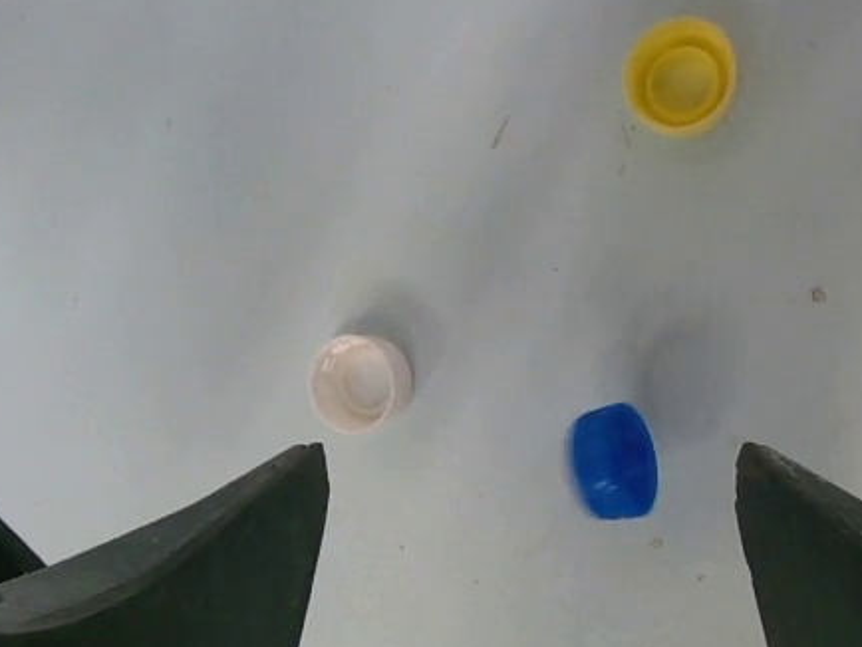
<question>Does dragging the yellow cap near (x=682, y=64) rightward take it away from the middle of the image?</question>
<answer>yes</answer>
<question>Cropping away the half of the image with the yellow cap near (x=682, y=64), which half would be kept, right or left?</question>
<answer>left</answer>
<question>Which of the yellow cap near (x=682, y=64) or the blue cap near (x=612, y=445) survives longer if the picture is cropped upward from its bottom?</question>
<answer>the yellow cap</answer>
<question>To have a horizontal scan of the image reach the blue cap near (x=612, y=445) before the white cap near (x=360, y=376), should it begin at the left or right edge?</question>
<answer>right</answer>
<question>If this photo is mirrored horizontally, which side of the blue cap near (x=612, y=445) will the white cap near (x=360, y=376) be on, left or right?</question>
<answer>right</answer>
